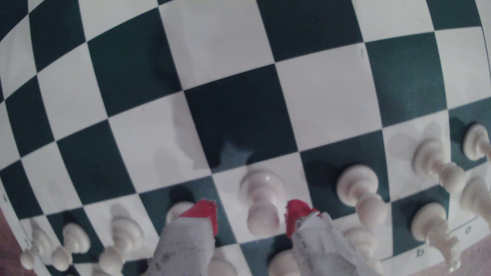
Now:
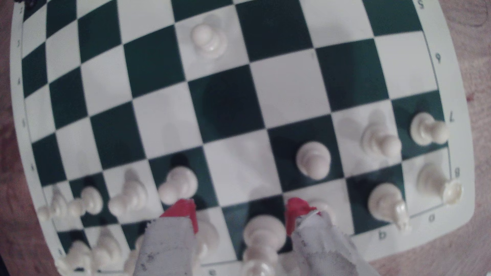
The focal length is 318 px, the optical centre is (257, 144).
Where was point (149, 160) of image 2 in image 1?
[141, 195]
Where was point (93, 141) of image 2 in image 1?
[66, 172]
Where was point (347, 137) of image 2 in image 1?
[398, 157]
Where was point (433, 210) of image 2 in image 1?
[470, 223]
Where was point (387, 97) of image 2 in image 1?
[445, 107]
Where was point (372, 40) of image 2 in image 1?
[432, 34]
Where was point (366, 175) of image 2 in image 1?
[414, 197]
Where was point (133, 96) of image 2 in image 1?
[109, 114]
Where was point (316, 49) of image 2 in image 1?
[366, 43]
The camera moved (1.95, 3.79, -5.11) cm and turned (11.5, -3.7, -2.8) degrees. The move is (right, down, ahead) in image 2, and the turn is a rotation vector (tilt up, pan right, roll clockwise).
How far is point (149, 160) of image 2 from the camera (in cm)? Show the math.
In image 1: (141, 195)
Lens distortion: too large to triangulate
Depth ≈ 18.2 cm
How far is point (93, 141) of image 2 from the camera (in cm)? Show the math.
In image 1: (66, 172)
Lens distortion: too large to triangulate
Depth ≈ 18.4 cm
